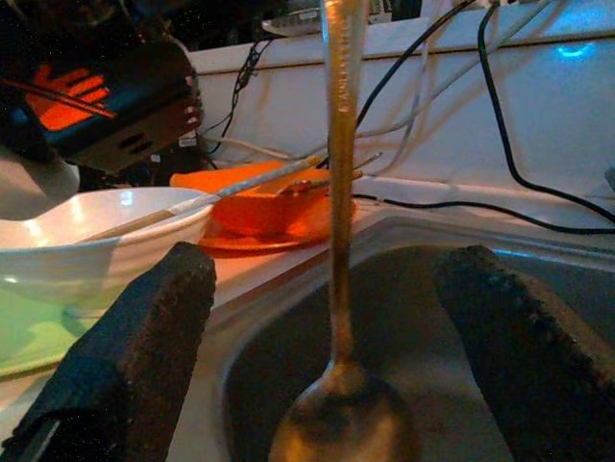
Question: need distance the spot at pixel (x=606, y=171) to the metal spoon @ (x=339, y=290)
(in centimeters) Round it.
Answer: roughly 40 cm

Question: need distance the spot at pixel (x=222, y=142) to the spot at pixel (x=483, y=59)
(in centimeters) Round it.
Answer: roughly 48 cm

Question: need distance the spot at pixel (x=472, y=110) to the spot at pixel (x=116, y=99)
(in centimeters) Round it.
Answer: roughly 43 cm

Question: need distance the spot at pixel (x=100, y=158) to the spot at pixel (x=83, y=62)
(in centimeters) Round it.
Answer: roughly 3 cm

